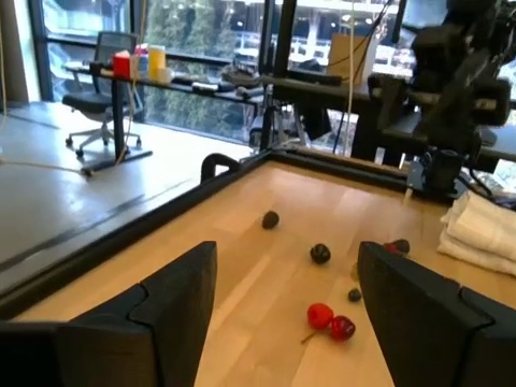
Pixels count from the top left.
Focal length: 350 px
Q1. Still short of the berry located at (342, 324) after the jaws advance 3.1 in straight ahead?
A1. yes

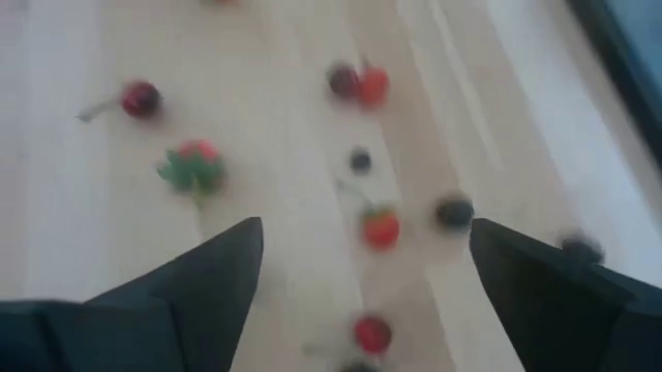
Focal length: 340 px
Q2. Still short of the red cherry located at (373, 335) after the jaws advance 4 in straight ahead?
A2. no

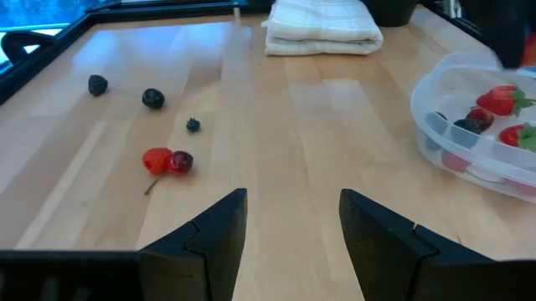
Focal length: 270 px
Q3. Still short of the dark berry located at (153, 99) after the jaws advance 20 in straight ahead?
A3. no

